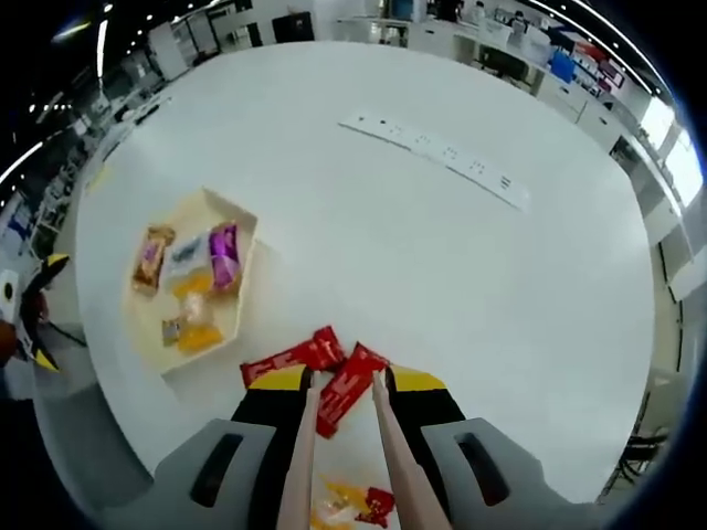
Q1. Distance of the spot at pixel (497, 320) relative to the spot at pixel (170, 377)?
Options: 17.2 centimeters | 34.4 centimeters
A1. 34.4 centimeters

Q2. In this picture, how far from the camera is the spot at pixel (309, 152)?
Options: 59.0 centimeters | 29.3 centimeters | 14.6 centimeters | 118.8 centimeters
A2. 29.3 centimeters

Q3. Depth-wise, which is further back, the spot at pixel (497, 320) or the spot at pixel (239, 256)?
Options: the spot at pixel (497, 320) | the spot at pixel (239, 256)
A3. the spot at pixel (239, 256)

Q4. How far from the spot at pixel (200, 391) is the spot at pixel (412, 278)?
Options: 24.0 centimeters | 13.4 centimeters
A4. 24.0 centimeters

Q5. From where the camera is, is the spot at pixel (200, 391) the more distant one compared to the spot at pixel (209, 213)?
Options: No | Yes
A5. No

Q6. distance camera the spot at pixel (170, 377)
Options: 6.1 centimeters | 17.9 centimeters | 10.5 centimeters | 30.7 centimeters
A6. 17.9 centimeters

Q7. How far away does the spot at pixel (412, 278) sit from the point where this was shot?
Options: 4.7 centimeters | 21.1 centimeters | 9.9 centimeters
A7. 21.1 centimeters

